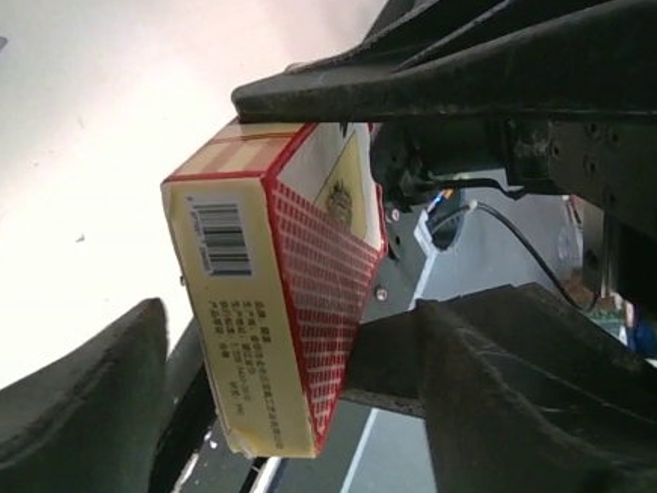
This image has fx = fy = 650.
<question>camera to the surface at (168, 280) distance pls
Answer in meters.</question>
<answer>0.293 meters.</answer>
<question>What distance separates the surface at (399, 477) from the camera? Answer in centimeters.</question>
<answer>The depth is 45.2 centimeters.</answer>
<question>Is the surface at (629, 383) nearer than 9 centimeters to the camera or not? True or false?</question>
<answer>False.</answer>
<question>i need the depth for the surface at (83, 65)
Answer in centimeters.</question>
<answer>The camera is 25.7 centimeters from the surface at (83, 65).</answer>
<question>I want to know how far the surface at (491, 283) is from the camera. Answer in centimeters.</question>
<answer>Approximately 61.6 centimeters.</answer>
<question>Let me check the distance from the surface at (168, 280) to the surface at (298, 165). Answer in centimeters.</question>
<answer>~18.3 centimeters</answer>
